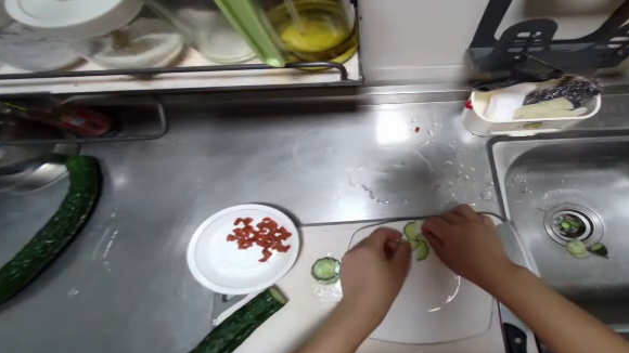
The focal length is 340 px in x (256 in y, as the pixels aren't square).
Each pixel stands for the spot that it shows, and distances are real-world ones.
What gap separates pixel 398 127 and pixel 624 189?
0.491m

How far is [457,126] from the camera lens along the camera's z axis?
0.517 m

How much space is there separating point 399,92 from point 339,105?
0.335ft

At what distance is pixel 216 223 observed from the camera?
0.534 m

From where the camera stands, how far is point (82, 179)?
0.601 metres

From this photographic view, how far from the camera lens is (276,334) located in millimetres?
519

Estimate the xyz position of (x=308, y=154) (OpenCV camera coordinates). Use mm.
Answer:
(-6, -50, 557)

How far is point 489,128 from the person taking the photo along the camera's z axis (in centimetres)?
47.9

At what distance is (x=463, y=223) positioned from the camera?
15.40 inches

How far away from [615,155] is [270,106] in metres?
0.661

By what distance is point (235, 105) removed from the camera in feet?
2.000

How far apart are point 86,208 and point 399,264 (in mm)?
470

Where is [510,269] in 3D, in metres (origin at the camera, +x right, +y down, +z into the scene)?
(0.205, 0.129, 0.347)

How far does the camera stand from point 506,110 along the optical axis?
450mm

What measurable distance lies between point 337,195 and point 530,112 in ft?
1.063

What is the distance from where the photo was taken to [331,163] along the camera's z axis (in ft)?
1.784

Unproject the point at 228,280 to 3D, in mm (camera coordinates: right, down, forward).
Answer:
(-103, 172, 501)

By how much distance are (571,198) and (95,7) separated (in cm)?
78.8
